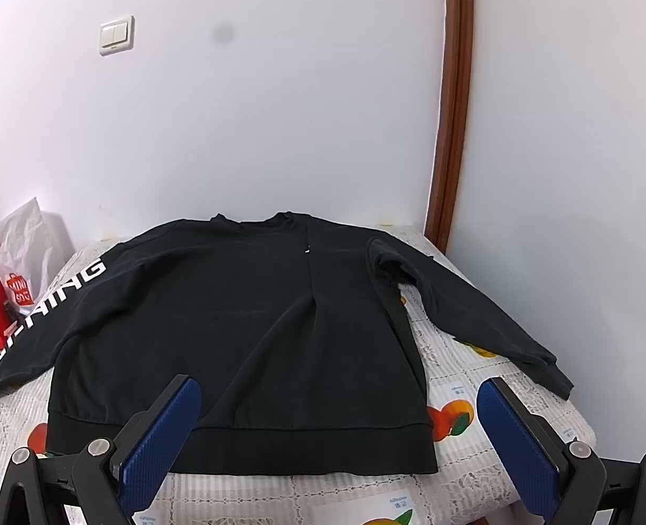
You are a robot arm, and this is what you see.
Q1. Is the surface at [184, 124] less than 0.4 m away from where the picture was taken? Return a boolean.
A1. False

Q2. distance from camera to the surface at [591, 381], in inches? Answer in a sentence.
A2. Along the camera's viewing axis, the surface at [591, 381] is 14.9 in out.

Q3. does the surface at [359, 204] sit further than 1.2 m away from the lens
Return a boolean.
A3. False

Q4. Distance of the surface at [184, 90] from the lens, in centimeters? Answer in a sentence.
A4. Along the camera's viewing axis, the surface at [184, 90] is 61.8 cm out.

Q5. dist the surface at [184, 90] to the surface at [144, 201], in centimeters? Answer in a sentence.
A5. The surface at [184, 90] and the surface at [144, 201] sit about 28.6 cm from each other.

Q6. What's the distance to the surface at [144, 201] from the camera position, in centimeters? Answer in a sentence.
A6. Seen from the camera, the surface at [144, 201] lies at a depth of 71.4 cm.

